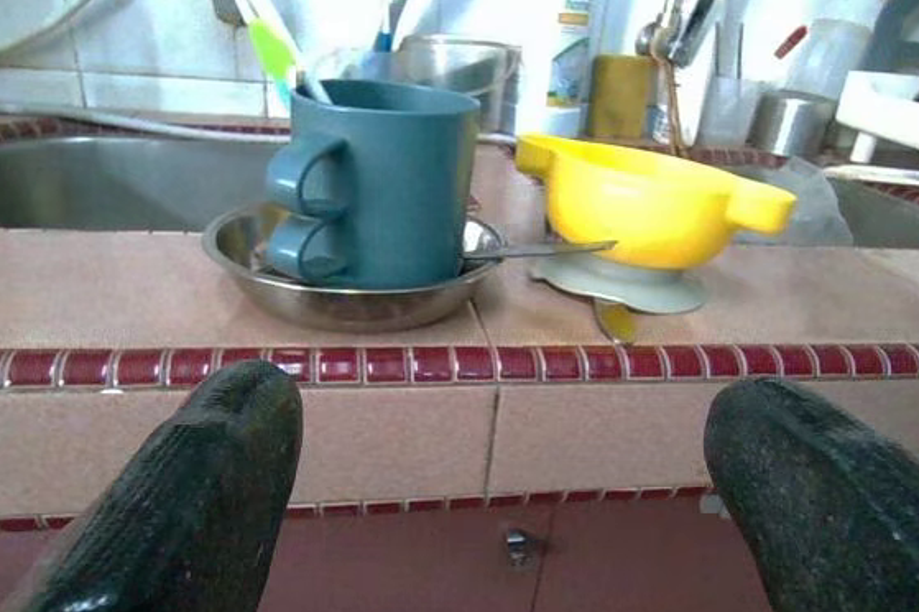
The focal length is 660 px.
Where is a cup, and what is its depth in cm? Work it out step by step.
Position in the image: (372, 175)
Edge pixels: (269, 174), (467, 196)
Size in pixels = √((467 − 269)² + (196 − 174)²) = 199 px
True size ≈ 8.4 cm
Depth = focal length × true size ÷ size in pixels = 660 × 8.4 ÷ 199 = 27.9 cm
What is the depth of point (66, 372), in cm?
26.1
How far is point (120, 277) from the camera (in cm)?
33.2
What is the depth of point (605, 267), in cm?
34.1
